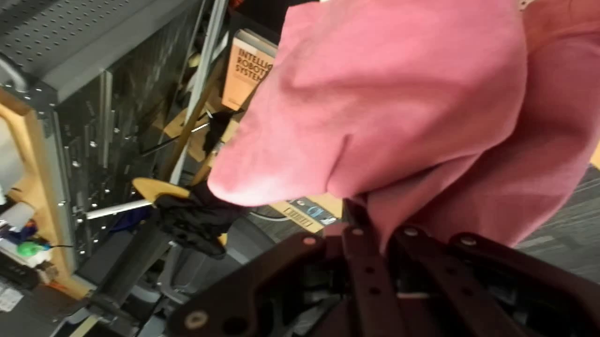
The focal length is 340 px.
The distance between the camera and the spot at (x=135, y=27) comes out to 0.968 m.
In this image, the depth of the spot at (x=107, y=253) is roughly 2.071 m.
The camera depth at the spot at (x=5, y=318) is 1.890 m.
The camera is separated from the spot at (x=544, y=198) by 0.147 m.
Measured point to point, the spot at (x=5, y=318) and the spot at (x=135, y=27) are 1.915 m apart.
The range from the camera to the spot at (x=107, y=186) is 1.609 m.
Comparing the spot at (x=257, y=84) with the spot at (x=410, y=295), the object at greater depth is the spot at (x=257, y=84).
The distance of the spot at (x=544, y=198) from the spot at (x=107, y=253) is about 2.359 m.
